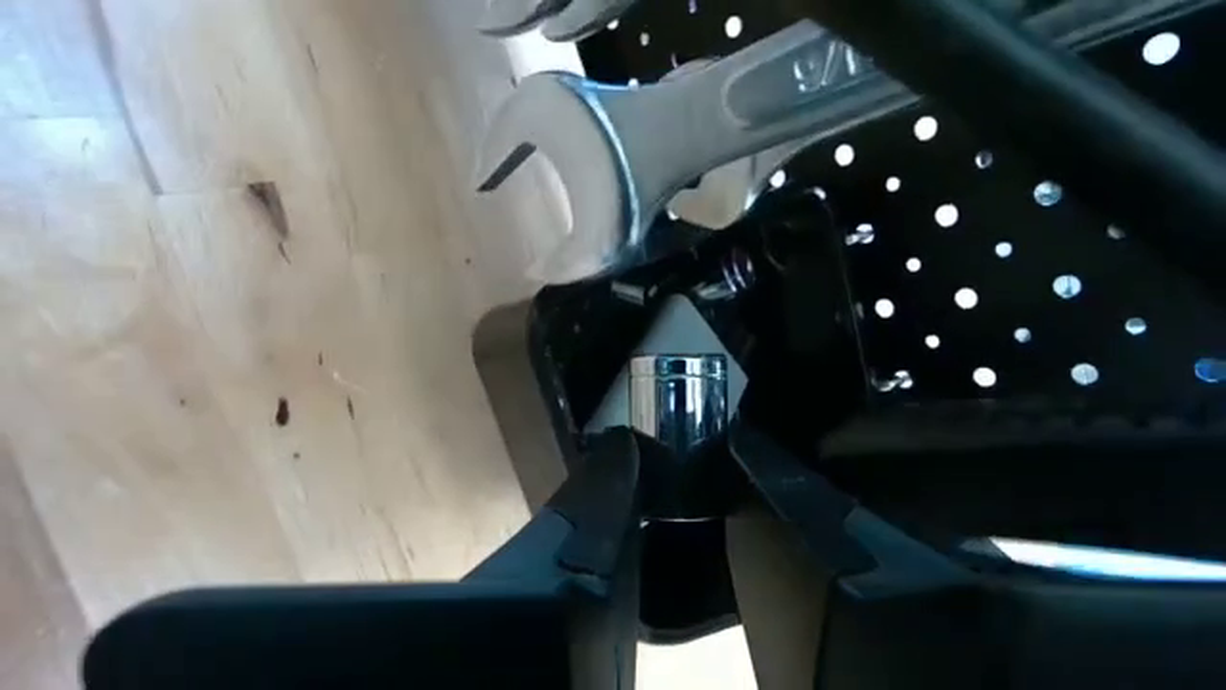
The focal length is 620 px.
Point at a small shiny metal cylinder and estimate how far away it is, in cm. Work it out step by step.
Position in the image: (679, 382)
Opposite edges: (679, 355), (679, 455)
Size in the image = 455 − 355 = 100 px
Physical size ≈ 1.6 cm
Depth = focal length × physical size / size in the image = 620 × 1.6 / 100 = 9.9 cm
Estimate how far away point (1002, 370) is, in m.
0.185
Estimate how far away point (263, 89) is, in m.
0.182
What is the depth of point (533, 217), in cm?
24.7
